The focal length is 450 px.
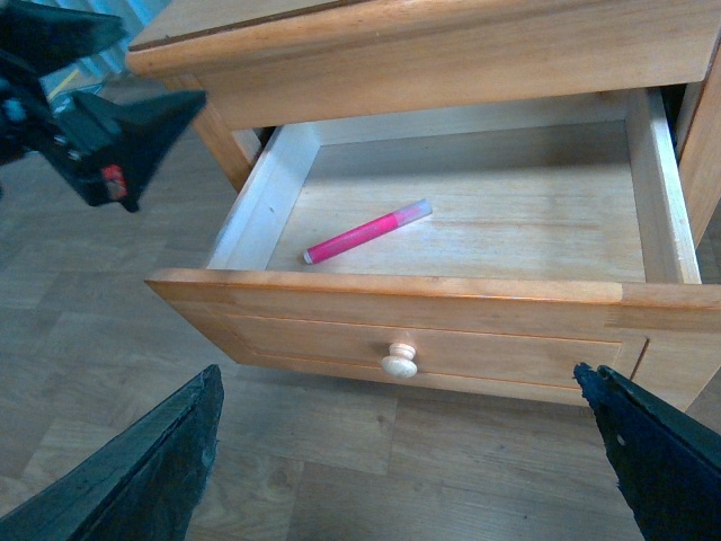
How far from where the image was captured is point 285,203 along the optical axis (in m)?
0.483

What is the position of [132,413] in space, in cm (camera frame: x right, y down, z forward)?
(-40.0, 23.9, 77.8)

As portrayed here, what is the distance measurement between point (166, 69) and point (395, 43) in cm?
19.2

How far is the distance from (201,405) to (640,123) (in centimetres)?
41.4

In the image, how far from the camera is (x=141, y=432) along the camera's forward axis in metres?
0.075

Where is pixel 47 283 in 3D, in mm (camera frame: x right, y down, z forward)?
(-761, 17, 1078)

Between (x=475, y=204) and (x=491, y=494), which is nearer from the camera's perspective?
(x=475, y=204)

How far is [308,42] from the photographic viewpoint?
0.315m

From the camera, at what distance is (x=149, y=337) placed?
872 millimetres

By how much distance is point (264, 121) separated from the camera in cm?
40.2

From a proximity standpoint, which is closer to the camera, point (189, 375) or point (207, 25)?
point (207, 25)

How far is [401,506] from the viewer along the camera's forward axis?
56.4cm

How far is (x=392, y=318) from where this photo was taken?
28.8 cm

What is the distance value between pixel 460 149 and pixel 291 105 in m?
0.192

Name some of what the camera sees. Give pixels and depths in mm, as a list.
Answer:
- round knob (400, 361): 302 mm

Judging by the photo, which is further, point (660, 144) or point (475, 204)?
point (475, 204)

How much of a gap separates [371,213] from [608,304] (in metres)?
0.275

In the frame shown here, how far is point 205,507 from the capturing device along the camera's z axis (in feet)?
2.092
